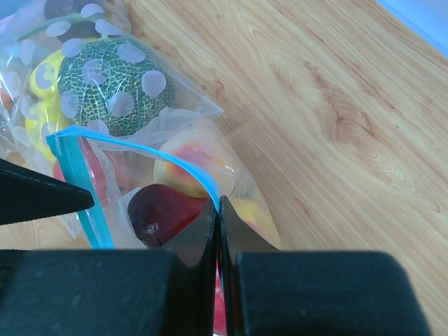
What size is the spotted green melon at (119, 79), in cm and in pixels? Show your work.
Real size ~ 9.9 cm
Opposite edges: (71, 118), (153, 54)
Size in the image = sqrt((153 - 71)**2 + (118 - 54)**2) = 104 px
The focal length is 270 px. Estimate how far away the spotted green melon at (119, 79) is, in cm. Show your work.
Distance = focal length * real size / size in the image = 270 * 9.9 / 104 = 25.7 cm
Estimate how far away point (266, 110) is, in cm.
34.5
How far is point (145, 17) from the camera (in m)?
0.40
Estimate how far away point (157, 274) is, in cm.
3.3
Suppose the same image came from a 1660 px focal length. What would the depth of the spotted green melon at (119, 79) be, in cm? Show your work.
Distance = focal length * real size / size in the image = 1660 * 9.9 / 104 = 158.0 cm
